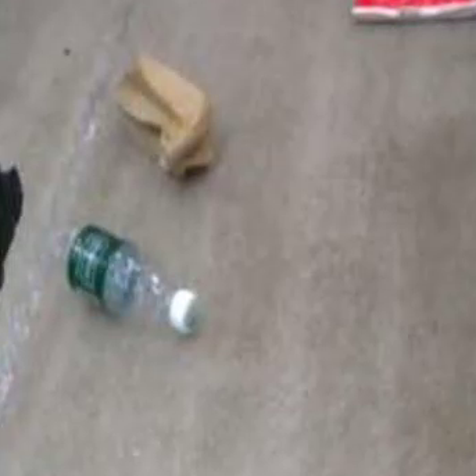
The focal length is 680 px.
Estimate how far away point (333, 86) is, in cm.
86.8
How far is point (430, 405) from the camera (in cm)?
60.2
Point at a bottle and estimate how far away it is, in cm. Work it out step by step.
Position in the image: (110, 268)
Edge pixels: (69, 243), (196, 329)
Size in the image = √((196 − 69)² + (329 − 243)²) = 153 px
Real size ≈ 15.8 cm
Depth = focal length × real size ÷ size in the image = 680 × 15.8 ÷ 153 = 70.2 cm
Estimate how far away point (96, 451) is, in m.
0.661
